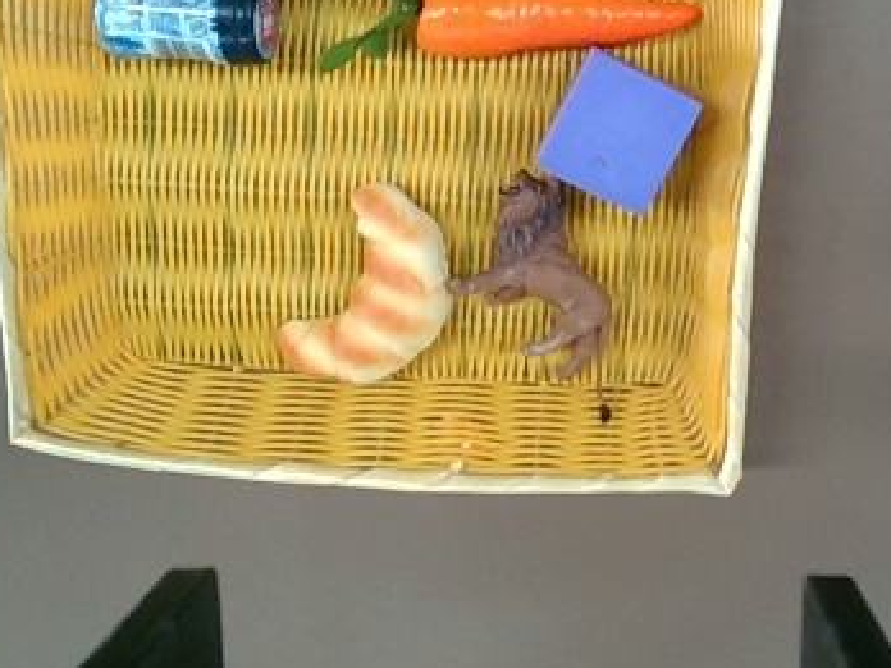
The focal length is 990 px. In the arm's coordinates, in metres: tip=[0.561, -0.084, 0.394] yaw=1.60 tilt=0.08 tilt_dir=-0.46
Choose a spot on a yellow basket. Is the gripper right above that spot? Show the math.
Yellow basket: pixel (746, 182)
Going straight down, the gripper lands at: (587, 215)
Gap right in the picture: about 0.078 m
Gap up in the picture: about 0.026 m
Picture right, in the arm's axes = (cos(yaw), sin(yaw)) = (cos(1.60), sin(1.60)) = (-0.029, 1.000)
Picture up, in the arm's axes = (-sin(yaw), cos(yaw)) = (-1.000, -0.029)
Move = gap right * picture right + gap up * picture up = 0.078 * (-0.029, 1.000) + 0.026 * (-1.000, -0.029) = (-0.028, 0.077) m
Target = tip + move = (0.561, -0.084) + (-0.028, 0.077) = (0.533, -0.007) m
Distance to move = sqrt((-0.028)^2 + 0.077^2) = 0.082 m
Lined up (within 0.02 m)? 0.082 >= 0.02, so no
